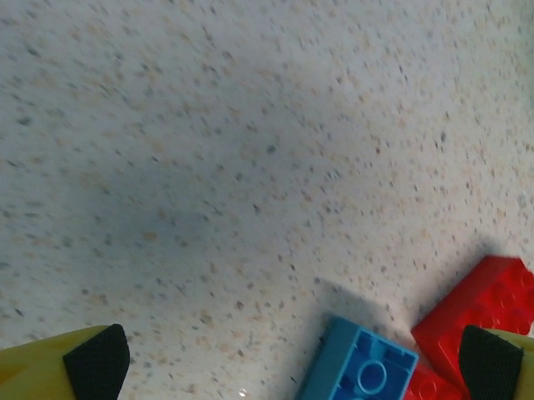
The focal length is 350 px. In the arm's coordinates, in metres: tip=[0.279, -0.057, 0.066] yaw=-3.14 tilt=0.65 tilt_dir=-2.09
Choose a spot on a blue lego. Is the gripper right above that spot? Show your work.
Blue lego: pixel (357, 384)
Going straight down, the gripper lands at: (246, 308)
Offset right in the image ≈ 0.039 m
Offset up in the image ≈ -0.028 m
Image right, in the arm's axes = (cos(yaw), sin(yaw)) = (cos(-3.14), sin(-3.14)) = (-1.000, -0.002)
Image up, in the arm's axes = (-sin(yaw), cos(yaw)) = (0.002, -1.000)
Move = offset right × image right + offset up × image up = 0.039 × (-1.000, -0.002) + (-0.028) × (0.002, -1.000) = (-0.039, 0.028) m
Target = tip + move = (0.279, -0.057) + (-0.039, 0.028) = (0.240, -0.029) m
Distance to move = √((-0.039)² + 0.028²) = 0.048 m
Lined up (within 0.02 m)? 0.048 ≥ 0.02, so no
